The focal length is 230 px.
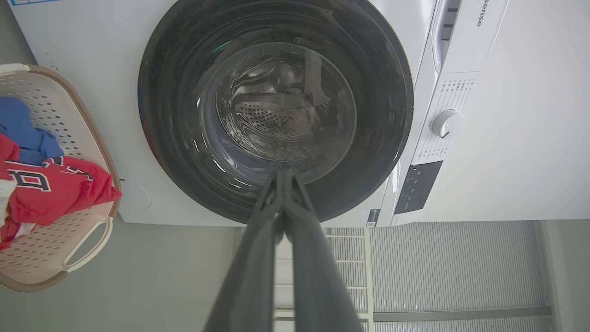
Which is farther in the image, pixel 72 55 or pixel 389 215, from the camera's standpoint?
pixel 389 215

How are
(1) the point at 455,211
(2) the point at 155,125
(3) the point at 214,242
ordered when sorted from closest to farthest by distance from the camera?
(2) the point at 155,125
(1) the point at 455,211
(3) the point at 214,242

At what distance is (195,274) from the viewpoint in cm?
112.5

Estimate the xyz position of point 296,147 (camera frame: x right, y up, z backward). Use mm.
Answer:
(9, 30, -521)

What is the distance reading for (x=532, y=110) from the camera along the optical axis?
460 mm

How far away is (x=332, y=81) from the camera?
418 mm

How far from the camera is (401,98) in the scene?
376 millimetres

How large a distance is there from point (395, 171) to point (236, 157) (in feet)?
1.21

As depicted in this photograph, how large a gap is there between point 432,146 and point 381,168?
14.0 centimetres

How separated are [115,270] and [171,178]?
1.342ft

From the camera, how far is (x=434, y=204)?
0.61 m

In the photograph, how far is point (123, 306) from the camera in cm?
65.7

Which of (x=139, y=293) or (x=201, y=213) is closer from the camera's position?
(x=201, y=213)

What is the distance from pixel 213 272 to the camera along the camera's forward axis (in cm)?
135.4

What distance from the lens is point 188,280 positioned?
3.474ft

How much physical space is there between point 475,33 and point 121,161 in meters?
0.75

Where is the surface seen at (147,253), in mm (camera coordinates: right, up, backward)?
(-501, -325, -773)

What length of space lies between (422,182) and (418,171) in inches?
1.70

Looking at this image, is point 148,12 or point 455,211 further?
point 455,211

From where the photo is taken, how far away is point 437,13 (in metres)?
0.34

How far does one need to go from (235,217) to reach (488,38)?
60.9cm

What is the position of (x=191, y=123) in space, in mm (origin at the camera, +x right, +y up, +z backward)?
(-195, 71, -435)

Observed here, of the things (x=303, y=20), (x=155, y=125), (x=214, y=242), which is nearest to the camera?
(x=303, y=20)
